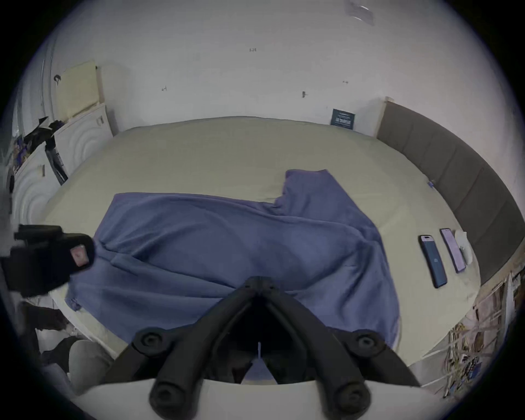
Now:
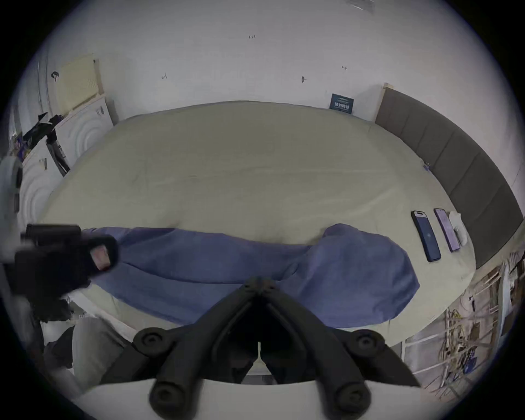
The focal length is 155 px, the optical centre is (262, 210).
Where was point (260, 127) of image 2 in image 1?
[260, 146]
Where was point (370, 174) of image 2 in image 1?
[376, 197]
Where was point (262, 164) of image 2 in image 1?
[263, 190]
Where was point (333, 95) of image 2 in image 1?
[334, 110]
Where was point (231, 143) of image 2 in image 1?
[230, 164]
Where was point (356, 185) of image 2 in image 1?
[362, 211]
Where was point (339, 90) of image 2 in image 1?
[340, 105]
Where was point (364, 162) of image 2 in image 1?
[369, 184]
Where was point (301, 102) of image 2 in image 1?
[302, 118]
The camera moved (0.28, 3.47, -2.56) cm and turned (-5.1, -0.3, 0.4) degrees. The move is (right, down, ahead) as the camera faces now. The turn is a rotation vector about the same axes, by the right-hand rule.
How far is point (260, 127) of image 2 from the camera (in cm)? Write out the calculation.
In image 1: (260, 146)
Lens distortion: too large to triangulate
Depth by eye ≈ 52.1 cm
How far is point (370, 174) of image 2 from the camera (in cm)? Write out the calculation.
In image 1: (376, 197)
Lens distortion: too large to triangulate
Depth by eye ≈ 37.2 cm
